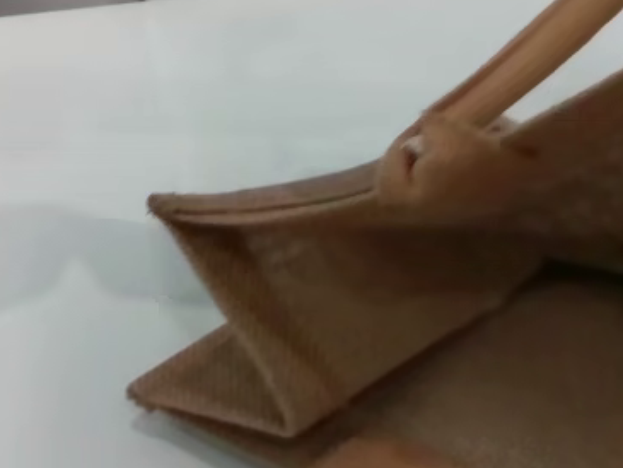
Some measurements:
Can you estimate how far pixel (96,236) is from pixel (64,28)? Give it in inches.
The distance is about 11.0 inches.

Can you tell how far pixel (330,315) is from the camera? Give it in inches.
Close to 13.3 inches.

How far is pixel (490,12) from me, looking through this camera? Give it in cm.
The camera is 70.1 centimetres from pixel (490,12).

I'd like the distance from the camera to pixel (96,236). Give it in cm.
Somewhere near 46.9 centimetres.

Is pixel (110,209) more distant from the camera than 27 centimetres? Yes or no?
yes

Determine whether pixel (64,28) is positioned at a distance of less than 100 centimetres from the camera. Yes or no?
yes

